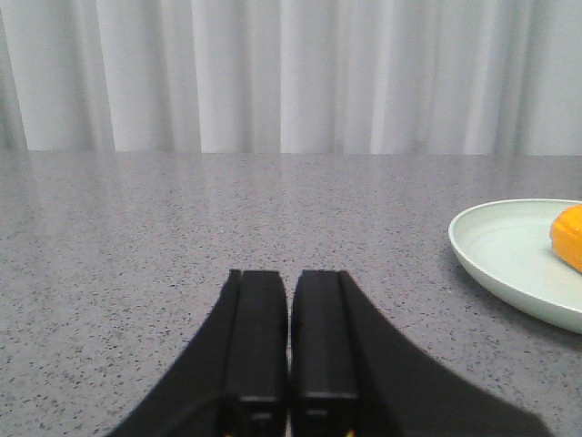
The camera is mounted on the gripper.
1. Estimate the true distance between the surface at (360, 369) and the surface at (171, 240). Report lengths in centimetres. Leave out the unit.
35.0
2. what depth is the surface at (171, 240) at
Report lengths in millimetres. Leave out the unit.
406
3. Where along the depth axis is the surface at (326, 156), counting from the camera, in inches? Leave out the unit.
27.8
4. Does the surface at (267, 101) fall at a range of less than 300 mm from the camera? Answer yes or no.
no
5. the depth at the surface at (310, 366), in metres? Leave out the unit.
0.081
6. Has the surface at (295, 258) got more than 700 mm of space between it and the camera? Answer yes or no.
no
